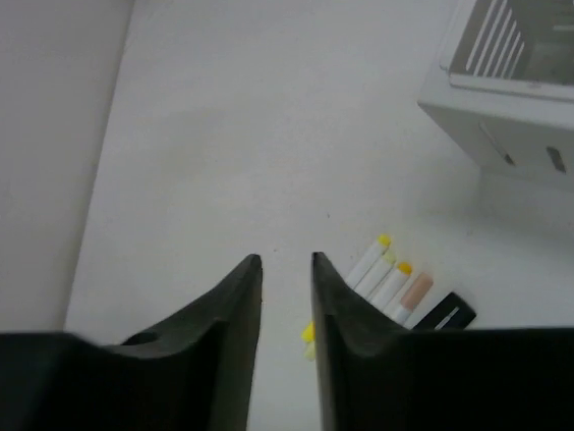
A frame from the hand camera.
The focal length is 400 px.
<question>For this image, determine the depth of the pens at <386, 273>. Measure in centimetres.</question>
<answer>It's roughly 33.9 cm from the lens.</answer>
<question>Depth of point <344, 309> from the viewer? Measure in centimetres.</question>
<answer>9.2 cm from the camera.</answer>
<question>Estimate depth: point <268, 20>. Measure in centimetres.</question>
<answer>It's about 51.0 cm away.</answer>
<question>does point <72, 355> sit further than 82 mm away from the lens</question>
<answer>No</answer>
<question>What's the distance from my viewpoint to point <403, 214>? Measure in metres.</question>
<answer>That's 0.341 m.</answer>
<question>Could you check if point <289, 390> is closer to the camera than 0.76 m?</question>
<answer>Yes</answer>
